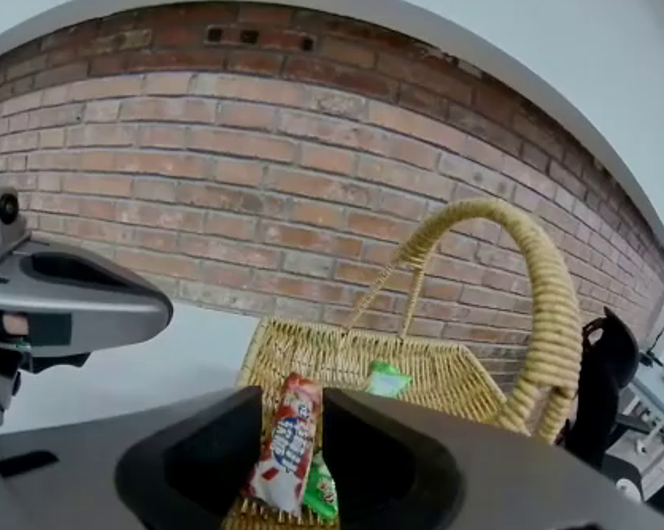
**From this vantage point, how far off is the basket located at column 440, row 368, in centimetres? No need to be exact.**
21 cm

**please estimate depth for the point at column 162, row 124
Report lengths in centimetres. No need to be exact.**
40 cm

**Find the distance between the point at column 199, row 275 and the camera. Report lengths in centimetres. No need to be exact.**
52 cm

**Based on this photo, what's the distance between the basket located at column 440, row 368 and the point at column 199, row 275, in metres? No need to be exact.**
0.53 m

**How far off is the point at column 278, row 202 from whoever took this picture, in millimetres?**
496 mm

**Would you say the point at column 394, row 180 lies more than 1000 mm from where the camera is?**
no

